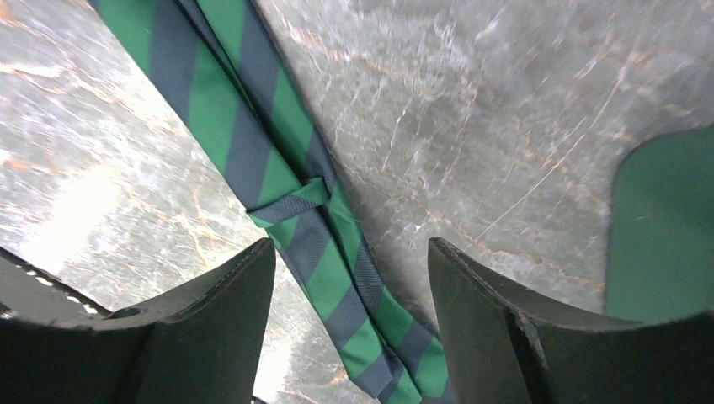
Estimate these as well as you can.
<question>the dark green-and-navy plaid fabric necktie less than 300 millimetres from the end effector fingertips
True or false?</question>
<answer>true</answer>
